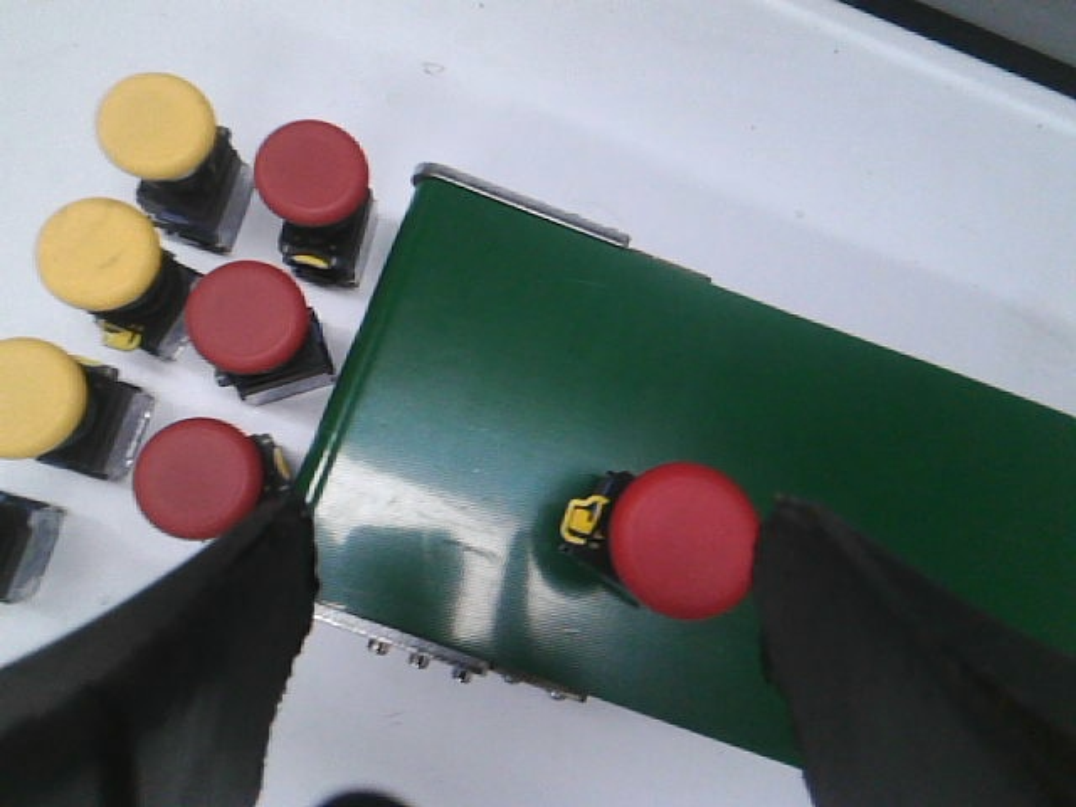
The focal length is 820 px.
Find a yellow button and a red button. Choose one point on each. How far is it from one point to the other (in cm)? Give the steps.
Yellow button: pixel (155, 118), depth ~ 27.5 cm
Red button: pixel (685, 522), depth ~ 19.9 cm
Difference in the image plane ~ 20.2 cm
Depth difference = 27.5 - 19.9 = 7.6 cm
Straight-line distance = sqrt(difference in the image plane**2 + depth difference**2) = sqrt(20.2**2 + 7.6**2) = 21.6 cm
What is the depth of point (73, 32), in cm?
35.6
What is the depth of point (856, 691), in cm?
9.2
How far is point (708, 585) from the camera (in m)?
0.20
